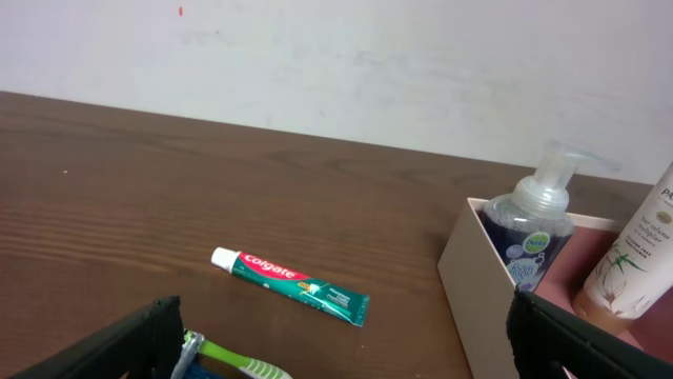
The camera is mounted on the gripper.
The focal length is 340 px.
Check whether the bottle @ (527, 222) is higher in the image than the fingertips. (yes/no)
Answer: yes
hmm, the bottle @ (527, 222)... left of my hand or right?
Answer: right
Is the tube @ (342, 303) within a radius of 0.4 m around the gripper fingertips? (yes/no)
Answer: yes
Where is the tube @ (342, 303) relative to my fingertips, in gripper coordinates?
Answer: 0.3 cm right, 14.7 cm down and 15.2 cm forward
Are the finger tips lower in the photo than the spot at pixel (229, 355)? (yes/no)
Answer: no
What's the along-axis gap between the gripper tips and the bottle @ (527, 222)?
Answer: about 17.3 cm
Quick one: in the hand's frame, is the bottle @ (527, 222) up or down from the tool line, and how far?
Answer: 7.7 cm down
